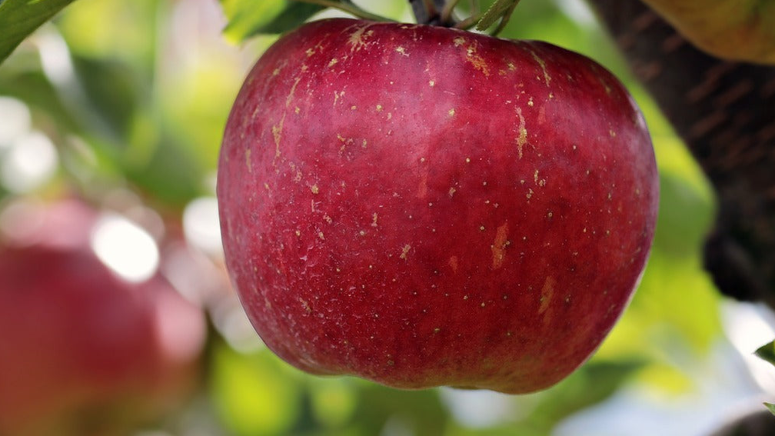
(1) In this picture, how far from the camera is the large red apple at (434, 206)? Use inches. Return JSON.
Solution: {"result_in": 10.6}
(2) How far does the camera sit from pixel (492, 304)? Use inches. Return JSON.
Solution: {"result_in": 10.9}
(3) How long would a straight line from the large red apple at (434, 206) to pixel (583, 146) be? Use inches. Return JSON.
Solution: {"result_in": 1.2}
